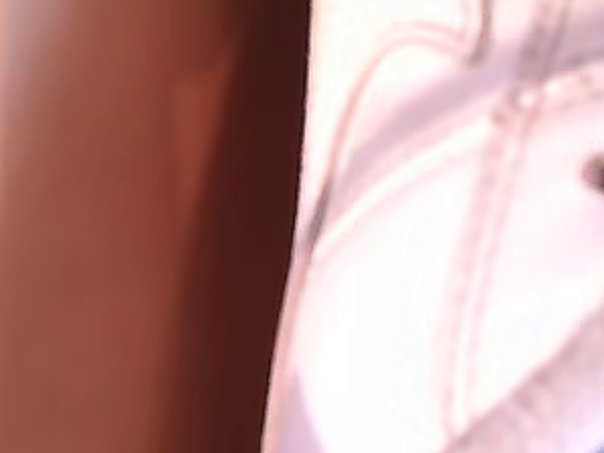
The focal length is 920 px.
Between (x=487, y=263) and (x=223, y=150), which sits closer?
(x=487, y=263)

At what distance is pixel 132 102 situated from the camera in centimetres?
17.0

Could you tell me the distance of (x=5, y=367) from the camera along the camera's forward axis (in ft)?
0.559

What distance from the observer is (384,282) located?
8.7 centimetres

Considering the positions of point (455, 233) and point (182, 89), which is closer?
point (455, 233)

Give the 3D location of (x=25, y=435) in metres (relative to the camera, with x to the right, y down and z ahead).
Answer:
(-0.054, 0.040, 0.174)

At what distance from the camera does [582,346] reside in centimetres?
7.5

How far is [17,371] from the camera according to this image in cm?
17.1

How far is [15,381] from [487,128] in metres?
0.119

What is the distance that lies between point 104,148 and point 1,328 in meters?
0.039

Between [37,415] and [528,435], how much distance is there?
121 mm

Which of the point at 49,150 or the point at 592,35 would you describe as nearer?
the point at 592,35

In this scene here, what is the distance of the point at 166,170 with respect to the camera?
175 mm

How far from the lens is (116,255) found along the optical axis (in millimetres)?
174

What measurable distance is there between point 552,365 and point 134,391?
11.8 centimetres

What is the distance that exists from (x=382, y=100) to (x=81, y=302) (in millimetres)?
98

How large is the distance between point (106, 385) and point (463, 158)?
0.112 meters

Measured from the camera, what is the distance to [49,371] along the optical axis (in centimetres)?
17.3

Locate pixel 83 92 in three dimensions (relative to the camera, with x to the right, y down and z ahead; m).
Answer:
(-0.039, -0.024, 0.167)

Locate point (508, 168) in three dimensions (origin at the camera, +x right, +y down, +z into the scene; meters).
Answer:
(0.018, -0.005, 0.082)

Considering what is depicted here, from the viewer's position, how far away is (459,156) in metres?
0.085
